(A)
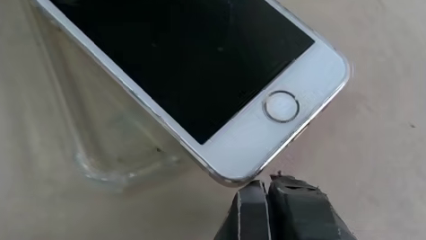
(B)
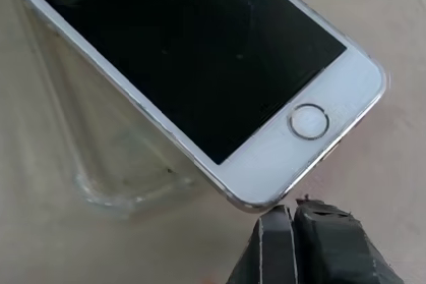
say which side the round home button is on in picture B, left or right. Right
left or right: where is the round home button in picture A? Right
